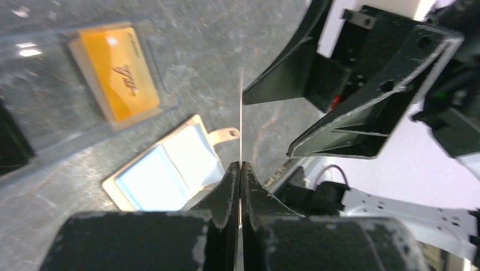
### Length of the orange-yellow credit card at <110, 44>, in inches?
3.5 inches

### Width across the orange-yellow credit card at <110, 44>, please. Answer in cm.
5.4 centimetres

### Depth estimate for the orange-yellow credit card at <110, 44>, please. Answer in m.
0.241 metres

